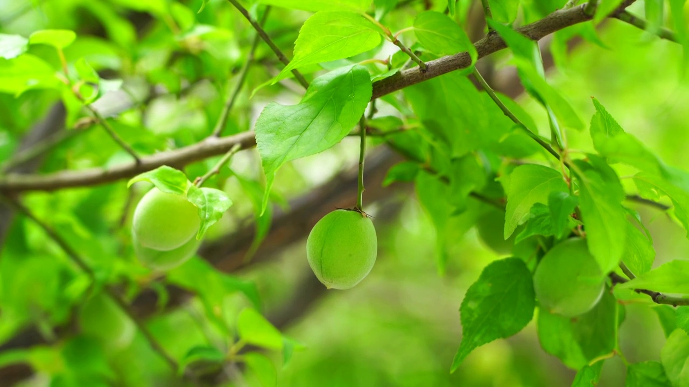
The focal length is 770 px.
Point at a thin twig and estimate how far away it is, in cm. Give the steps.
Position in the image: (239, 81)
Endpoints: (216, 136), (269, 5)
Span in pixels = √((269 − 216)² + (136 − 5)²) = 141 px
Physical span ≈ 5.9 cm
Depth = focal length × physical span / span in pixels = 770 × 5.9 / 141 = 32.2 cm
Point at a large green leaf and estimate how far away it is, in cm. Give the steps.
Position in the image: (311, 119)
Endpoints: (262, 160), (368, 73)
Span in pixels = √((368 − 262)² + (160 − 73)²) = 137 px
Physical span ≈ 4.1 cm
Depth = focal length × physical span / span in pixels = 770 × 4.1 / 137 = 23.0 cm
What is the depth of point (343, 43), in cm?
23.4
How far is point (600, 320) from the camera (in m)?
0.280
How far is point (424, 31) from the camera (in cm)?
23.4
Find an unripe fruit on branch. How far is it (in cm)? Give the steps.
Position in the image: (342, 249)
Endpoints: (331, 288), (353, 210)
Span in pixels = √((353 − 331)² + (288 − 210)²) = 81 px
Physical span ≈ 2.6 cm
Depth = focal length × physical span / span in pixels = 770 × 2.6 / 81 = 24.7 cm
